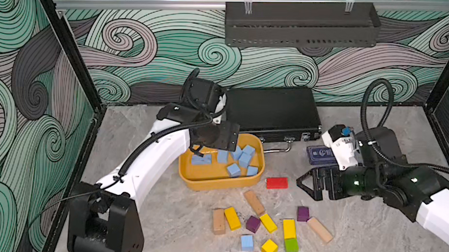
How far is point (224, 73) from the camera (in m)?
1.18
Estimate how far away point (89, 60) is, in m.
1.13
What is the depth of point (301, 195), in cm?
101.0
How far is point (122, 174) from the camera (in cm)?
51.7
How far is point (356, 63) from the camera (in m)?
1.16
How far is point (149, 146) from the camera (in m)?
0.57
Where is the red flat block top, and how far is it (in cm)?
(270, 182), 103.9 cm
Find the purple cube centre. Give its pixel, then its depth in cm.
(253, 223), 93.1 cm
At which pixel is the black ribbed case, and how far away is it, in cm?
(251, 109), 118.1 cm
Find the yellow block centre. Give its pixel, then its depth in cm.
(267, 222), 94.2 cm
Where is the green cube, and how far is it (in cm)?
(292, 247), 90.8 cm
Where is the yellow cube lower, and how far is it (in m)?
(270, 247), 0.884 m
